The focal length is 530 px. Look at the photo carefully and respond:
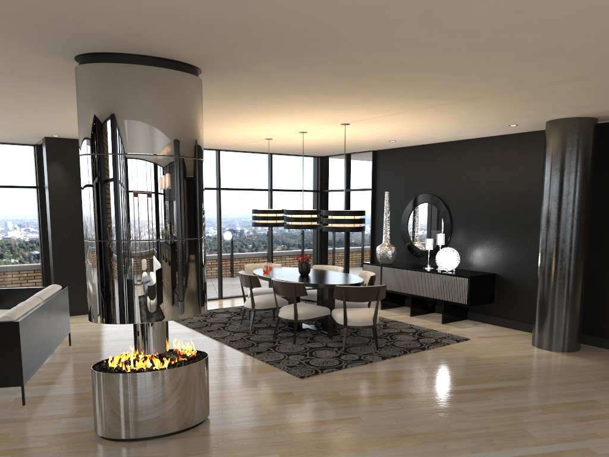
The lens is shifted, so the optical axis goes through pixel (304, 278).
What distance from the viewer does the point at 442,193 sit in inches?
328

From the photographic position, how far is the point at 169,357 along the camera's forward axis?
4029mm

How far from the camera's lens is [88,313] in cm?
383

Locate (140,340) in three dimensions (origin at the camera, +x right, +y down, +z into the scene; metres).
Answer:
(-1.24, 0.46, 3.97)

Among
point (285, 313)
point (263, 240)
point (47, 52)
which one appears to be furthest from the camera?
point (263, 240)

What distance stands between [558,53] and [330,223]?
3.36 metres

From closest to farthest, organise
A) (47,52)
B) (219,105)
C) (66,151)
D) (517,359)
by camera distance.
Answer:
(47,52), (219,105), (517,359), (66,151)

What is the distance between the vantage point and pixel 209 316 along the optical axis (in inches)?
324

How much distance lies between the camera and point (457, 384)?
5168 mm

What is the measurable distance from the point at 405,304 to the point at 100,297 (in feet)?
20.7

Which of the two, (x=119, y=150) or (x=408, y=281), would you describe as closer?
(x=119, y=150)

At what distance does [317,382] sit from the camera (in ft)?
17.1

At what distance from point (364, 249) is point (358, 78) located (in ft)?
19.3

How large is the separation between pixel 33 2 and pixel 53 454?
9.35 feet

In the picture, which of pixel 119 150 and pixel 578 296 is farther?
pixel 578 296

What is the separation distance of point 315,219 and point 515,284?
2.98 m

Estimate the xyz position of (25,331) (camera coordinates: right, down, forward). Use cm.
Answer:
(-248, 46, 467)

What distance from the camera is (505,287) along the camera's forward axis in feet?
24.8

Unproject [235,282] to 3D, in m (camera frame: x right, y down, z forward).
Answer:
(-1.32, 0.08, 9.98)

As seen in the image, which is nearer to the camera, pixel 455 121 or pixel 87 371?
pixel 87 371

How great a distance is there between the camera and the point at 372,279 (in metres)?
7.11

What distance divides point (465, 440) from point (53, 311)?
438cm

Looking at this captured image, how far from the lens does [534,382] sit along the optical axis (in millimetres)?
5211
